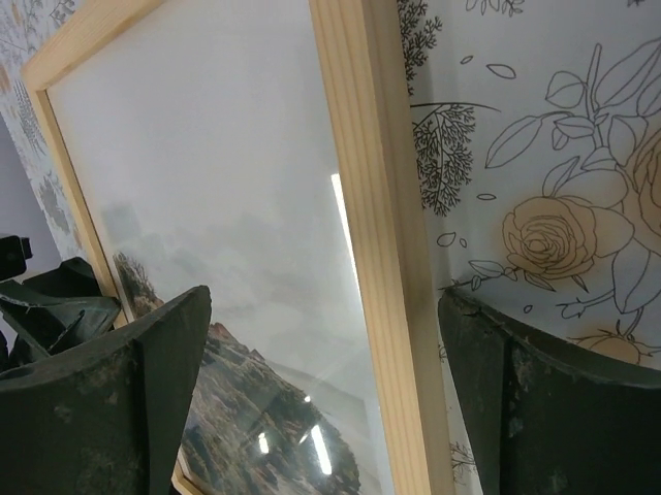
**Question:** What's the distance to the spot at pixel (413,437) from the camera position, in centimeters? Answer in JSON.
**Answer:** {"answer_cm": 17.2}

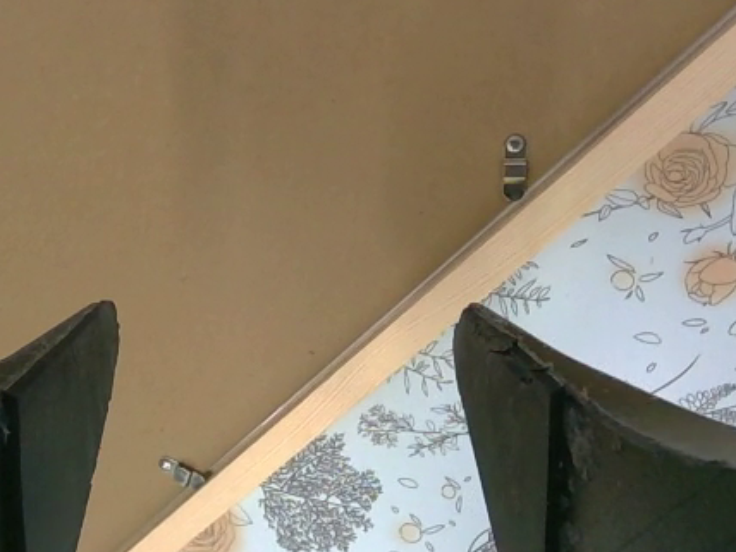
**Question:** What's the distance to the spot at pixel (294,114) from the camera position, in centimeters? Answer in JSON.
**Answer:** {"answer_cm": 26.4}

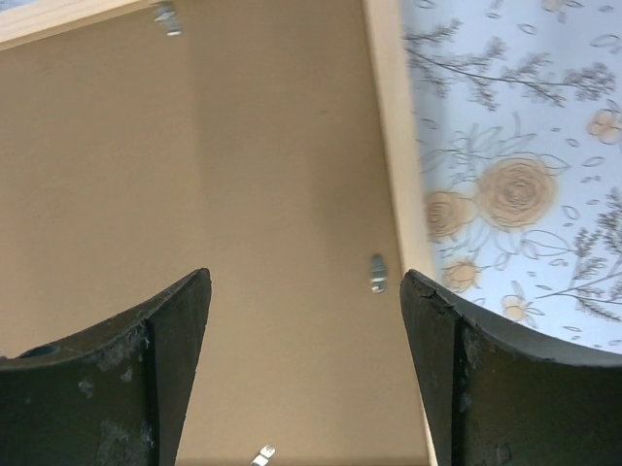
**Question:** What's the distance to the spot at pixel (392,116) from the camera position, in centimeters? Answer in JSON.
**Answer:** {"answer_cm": 20.6}

